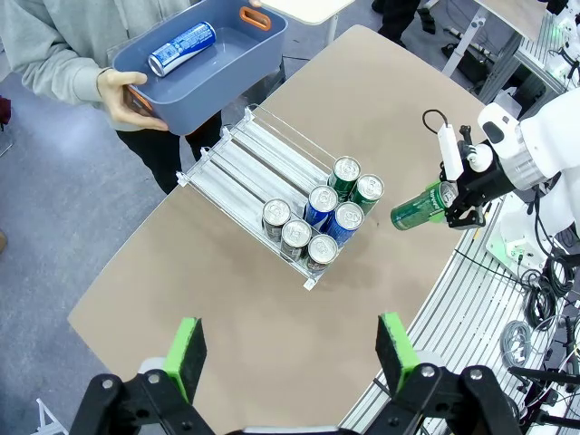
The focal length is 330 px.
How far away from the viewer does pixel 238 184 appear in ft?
2.345

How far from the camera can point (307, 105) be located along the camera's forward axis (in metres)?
0.798

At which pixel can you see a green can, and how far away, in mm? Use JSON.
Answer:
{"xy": [419, 206], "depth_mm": 538}

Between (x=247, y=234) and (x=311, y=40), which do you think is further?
(x=311, y=40)

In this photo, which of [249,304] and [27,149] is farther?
[27,149]

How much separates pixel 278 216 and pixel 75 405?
1.597m

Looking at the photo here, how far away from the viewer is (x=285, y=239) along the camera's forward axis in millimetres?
559

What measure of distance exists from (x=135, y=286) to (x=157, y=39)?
1.677ft

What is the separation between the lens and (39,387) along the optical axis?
1.216 m

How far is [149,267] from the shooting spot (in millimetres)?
649

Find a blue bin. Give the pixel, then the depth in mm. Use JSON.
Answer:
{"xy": [227, 53], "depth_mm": 617}

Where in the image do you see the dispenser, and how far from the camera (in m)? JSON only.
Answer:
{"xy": [263, 155], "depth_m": 0.739}

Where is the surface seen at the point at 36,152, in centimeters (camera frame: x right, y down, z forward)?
(-168.7, -44.9, 165.8)

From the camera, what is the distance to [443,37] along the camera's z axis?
221.2 centimetres

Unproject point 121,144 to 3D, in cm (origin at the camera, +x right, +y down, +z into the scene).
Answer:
(-99.8, -44.7, 171.0)

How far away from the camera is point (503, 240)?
84.3 cm

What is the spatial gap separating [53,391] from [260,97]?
203.3cm

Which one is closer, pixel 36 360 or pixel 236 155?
pixel 236 155

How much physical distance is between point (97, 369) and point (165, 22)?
1.556 metres

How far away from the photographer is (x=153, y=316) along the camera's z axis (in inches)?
24.31
